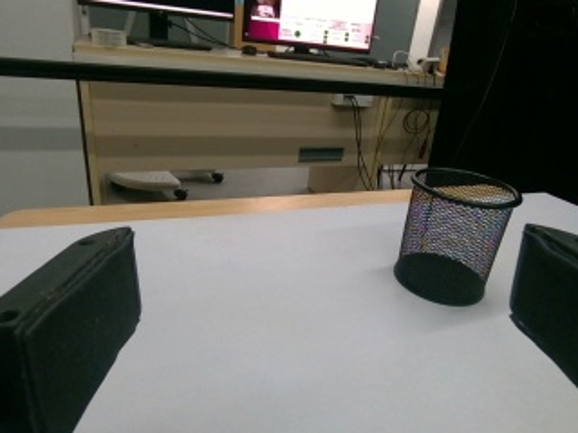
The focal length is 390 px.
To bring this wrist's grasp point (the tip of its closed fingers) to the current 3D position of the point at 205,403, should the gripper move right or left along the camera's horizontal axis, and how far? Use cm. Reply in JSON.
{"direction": "left", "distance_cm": 5.7}

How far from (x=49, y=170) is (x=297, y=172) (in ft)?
5.195

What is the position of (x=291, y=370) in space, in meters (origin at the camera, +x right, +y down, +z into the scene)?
(0.002, 0.100, 0.255)

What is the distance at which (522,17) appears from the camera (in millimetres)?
1215

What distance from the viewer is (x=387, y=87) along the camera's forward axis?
1.305 m

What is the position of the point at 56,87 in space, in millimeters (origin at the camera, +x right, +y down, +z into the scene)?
(-706, -393, 1175)

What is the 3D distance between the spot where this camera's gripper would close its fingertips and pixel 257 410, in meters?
0.155

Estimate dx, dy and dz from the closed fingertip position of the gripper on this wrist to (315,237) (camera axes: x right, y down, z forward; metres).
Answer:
(0.020, 0.015, 0.319)

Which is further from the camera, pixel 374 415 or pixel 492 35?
pixel 492 35

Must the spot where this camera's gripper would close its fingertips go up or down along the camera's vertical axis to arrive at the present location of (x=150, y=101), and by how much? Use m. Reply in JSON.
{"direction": "up", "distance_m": 0.397}

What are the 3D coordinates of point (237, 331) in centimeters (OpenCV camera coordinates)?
(-3.7, 8.3, 28.3)

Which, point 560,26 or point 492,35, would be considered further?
point 492,35

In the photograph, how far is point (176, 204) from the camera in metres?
0.525

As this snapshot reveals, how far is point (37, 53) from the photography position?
110.4cm

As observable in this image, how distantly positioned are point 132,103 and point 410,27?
2.645m

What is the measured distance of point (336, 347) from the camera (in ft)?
0.915

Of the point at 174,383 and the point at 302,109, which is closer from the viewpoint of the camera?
the point at 174,383

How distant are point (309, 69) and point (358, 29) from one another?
0.528 m

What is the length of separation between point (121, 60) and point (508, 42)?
4.031 ft

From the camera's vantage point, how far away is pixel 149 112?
1337 millimetres

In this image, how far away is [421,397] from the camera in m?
0.246

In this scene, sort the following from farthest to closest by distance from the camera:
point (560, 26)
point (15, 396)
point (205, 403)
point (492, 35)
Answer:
point (492, 35) → point (560, 26) → point (205, 403) → point (15, 396)

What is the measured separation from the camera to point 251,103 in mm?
1449

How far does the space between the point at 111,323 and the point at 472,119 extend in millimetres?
1554

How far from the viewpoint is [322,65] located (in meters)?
1.445

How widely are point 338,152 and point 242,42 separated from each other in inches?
24.58

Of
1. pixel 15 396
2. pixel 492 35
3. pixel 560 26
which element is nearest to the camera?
pixel 15 396
